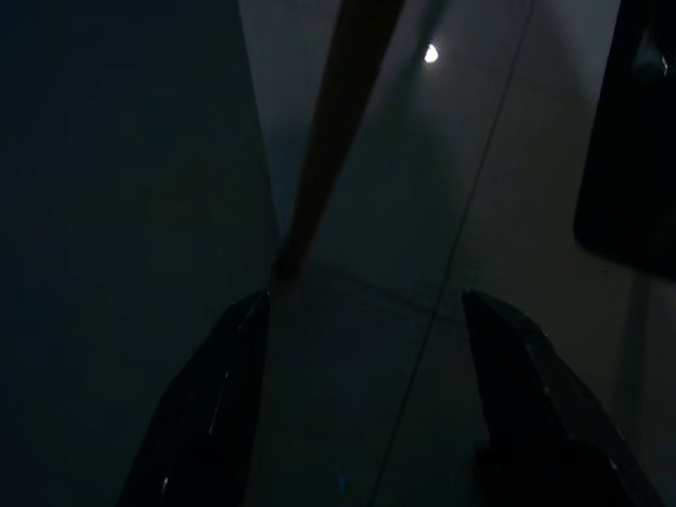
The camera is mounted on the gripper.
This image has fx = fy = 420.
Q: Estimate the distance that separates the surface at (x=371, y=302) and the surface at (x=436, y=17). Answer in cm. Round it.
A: I'd say 68 cm.
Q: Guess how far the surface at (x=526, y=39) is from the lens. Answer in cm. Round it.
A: Estimated at 94 cm.
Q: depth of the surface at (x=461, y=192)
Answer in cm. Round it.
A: Estimated at 81 cm.
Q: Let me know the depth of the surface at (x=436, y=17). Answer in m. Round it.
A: I'd estimate 0.95 m.
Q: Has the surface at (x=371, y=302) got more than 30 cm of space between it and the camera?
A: Yes
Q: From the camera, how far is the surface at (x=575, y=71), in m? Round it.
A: Around 0.92 m.
